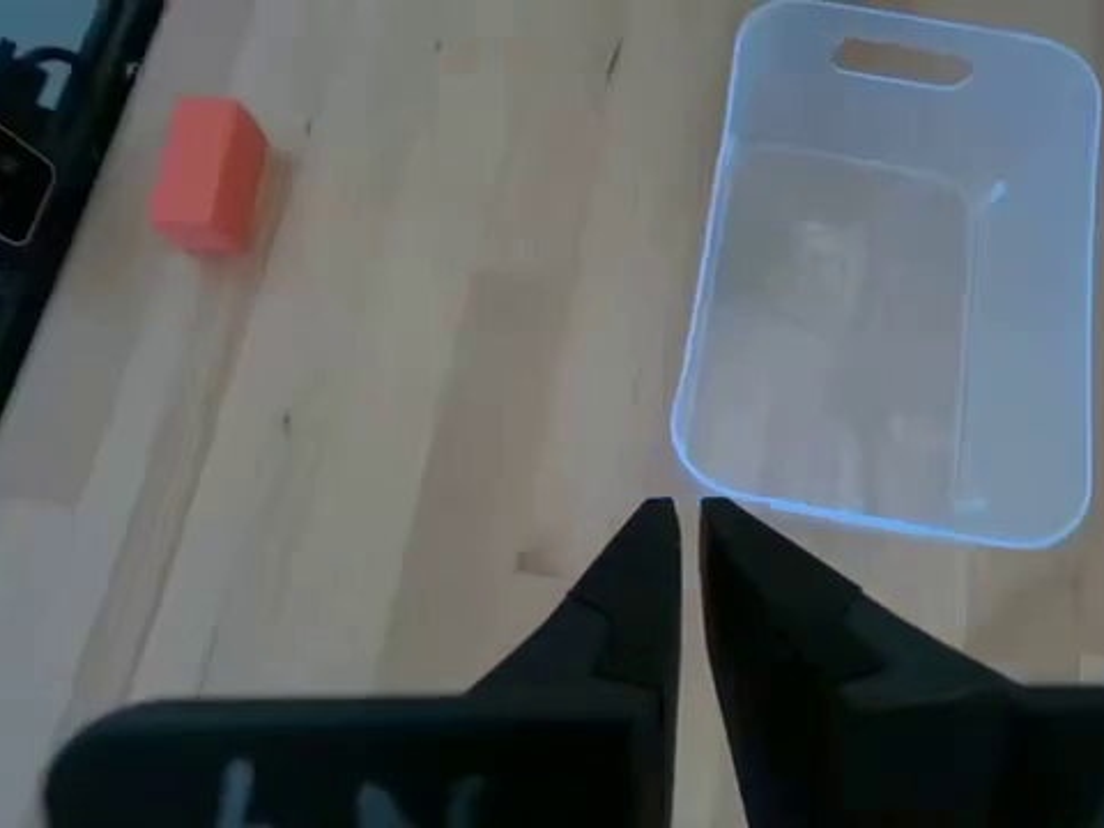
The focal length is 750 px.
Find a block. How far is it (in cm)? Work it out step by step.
Position in the image: (201, 208)
Opposite edges: (196, 254), (220, 99)
Size in pixels = √((220 - 196)² + (254 - 99)²) = 157 px
Real size ≈ 7.0 cm
Distance = focal length × real size / size in pixels = 750 × 7.0 / 157 = 33.4 cm
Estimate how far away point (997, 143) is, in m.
0.330
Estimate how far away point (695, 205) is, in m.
0.356
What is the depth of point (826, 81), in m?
0.321
